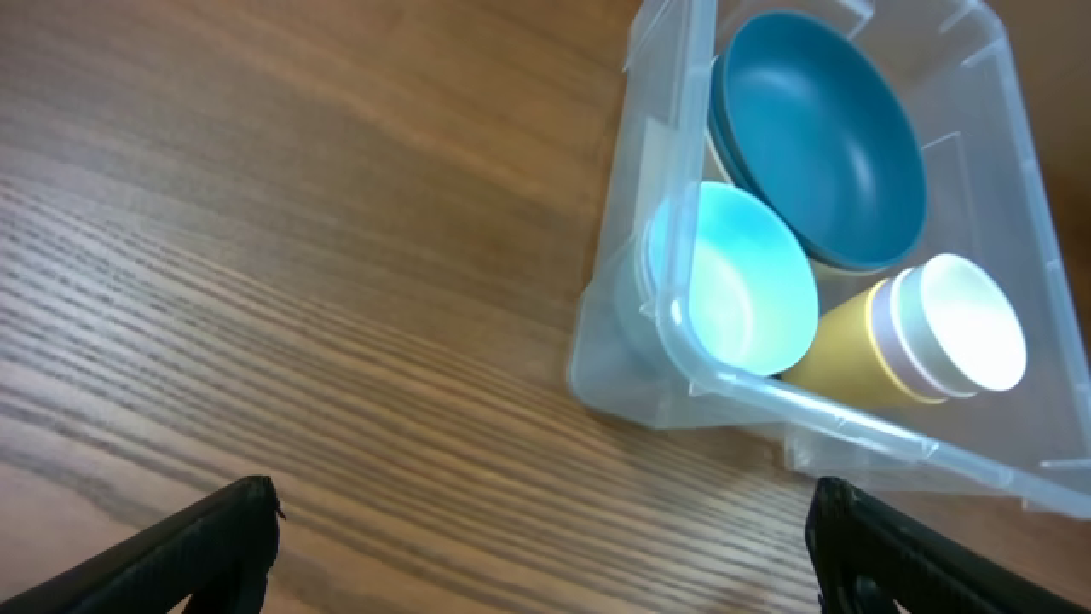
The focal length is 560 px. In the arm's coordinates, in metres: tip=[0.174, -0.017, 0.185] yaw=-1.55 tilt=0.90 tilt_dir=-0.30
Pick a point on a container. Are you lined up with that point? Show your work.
Container: at (998, 442)
Spot straight below the gripper: (387, 517)
Gap right in the picture ≈ 0.340 m
Gap up in the picture ≈ 0.046 m
Picture right, in the arm's axes = (cos(yaw), sin(yaw)) = (cos(-1.55), sin(-1.55)) = (0.021, -1.000)
Picture up, in the arm's axes = (-sin(yaw), cos(yaw)) = (1.000, 0.021)
Move = gap right * picture right + gap up * picture up = 0.340 * (0.021, -1.000) + 0.046 * (1.000, 0.021) = (0.053, -0.339) m
Target = tip + move = (0.174, -0.017) + (0.053, -0.339) = (0.227, -0.356) m
Distance to move = sqrt(0.053^2 + (-0.339)^2) = 0.343 m
Lined up (within 0.02 m)? 0.343 >= 0.02, so no
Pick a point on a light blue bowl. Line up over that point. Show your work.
Light blue bowl: at (752, 278)
Spot straight below the gripper: (387, 517)
Gap right in the picture ≈ 0.212 m
Gap up in the picture ≈ 0.151 m
Picture right, in the arm's axes = (cos(yaw), sin(yaw)) = (cos(-1.55), sin(-1.55)) = (0.021, -1.000)
Picture up, in the arm's axes = (-sin(yaw), cos(yaw)) = (1.000, 0.021)
Move = gap right * picture right + gap up * picture up = 0.212 * (0.021, -1.000) + 0.151 * (1.000, 0.021) = (0.155, -0.209) m
Target = tip + move = (0.174, -0.017) + (0.155, -0.209) = (0.329, -0.226) m
Distance to move = sqrt(0.155^2 + (-0.209)^2) = 0.260 m
Lined up already (within 0.02 m)? 0.260 >= 0.02, so no
